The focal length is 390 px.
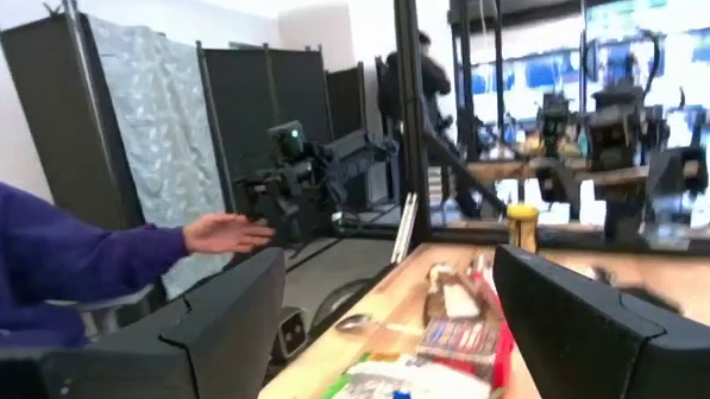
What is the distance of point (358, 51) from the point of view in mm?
3420

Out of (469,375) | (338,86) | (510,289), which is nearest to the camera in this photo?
(510,289)

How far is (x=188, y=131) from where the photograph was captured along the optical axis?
8.414ft

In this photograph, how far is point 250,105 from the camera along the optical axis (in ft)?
9.907

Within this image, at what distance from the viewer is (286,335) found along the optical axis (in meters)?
0.447

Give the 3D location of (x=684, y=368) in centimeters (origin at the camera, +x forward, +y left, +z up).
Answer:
(5.1, -4.4, -2.3)

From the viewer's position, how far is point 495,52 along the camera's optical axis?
338.2 centimetres

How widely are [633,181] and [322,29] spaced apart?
337.8cm

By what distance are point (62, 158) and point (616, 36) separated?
422.1 cm

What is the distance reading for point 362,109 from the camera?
3460 mm

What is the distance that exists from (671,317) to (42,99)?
2.719 meters

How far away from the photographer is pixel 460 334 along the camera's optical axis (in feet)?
1.285

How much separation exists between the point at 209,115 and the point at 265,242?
2.270 metres

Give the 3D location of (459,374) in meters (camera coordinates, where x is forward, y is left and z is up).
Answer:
(0.340, -0.093, -0.156)

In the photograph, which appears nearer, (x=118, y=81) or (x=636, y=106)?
(x=636, y=106)

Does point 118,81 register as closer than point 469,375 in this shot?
No

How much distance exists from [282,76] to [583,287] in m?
3.440

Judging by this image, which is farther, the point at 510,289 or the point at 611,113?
the point at 611,113

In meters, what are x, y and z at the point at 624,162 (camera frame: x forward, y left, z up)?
(0.497, -0.355, 0.049)

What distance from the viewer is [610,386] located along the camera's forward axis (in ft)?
0.210

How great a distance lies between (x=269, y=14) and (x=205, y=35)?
82.6 centimetres

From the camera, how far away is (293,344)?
0.457m

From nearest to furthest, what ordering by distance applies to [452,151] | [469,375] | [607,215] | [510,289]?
[510,289]
[469,375]
[607,215]
[452,151]
